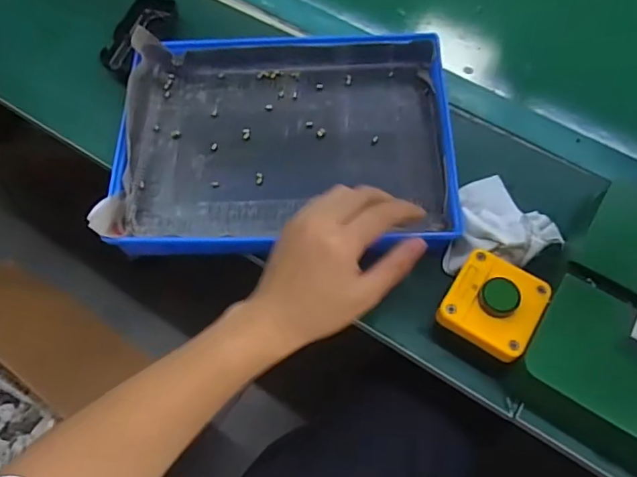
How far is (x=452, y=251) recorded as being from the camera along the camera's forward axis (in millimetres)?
452

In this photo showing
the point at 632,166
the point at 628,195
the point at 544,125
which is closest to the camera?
the point at 628,195

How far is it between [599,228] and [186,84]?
17.05 inches

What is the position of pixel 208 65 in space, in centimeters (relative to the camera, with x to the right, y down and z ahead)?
(-12.3, -19.3, 56.5)

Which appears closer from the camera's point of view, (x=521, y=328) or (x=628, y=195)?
(x=521, y=328)

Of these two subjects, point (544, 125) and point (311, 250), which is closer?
point (311, 250)

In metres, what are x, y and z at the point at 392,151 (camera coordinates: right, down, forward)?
(0.075, -0.088, 0.510)

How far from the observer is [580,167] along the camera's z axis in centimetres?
47.5

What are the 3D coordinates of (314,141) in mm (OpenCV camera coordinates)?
(-4, -99, 518)

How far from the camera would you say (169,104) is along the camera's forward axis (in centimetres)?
54.8

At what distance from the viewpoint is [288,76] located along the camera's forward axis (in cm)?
55.5

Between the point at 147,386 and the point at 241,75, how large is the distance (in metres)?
0.35

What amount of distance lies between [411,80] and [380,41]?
5.4cm

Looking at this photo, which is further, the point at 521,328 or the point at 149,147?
the point at 149,147

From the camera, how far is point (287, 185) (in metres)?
0.50

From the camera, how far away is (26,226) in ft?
4.13

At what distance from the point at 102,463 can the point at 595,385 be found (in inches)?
13.71

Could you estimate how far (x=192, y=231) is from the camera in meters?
0.48

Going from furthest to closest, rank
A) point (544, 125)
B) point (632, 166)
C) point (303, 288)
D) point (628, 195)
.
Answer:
point (544, 125)
point (632, 166)
point (628, 195)
point (303, 288)

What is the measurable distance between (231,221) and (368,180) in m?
0.14

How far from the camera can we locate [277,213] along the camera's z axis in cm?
48.4

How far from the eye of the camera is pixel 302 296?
35.2 centimetres

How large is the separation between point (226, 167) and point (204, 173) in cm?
2.3
